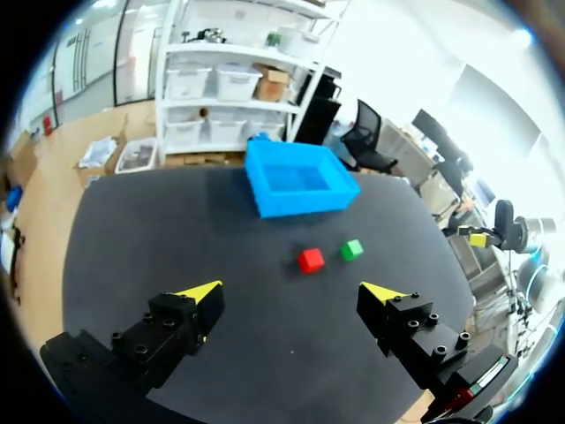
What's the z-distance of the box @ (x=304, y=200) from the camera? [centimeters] ~35.6 centimeters
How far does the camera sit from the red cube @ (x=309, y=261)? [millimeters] ~299 millimeters
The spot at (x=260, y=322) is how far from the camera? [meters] ~0.235 meters
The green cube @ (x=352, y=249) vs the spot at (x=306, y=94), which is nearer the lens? the green cube @ (x=352, y=249)
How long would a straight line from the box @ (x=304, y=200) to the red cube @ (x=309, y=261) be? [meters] ~0.118 meters
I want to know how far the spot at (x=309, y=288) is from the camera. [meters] ~0.297 meters
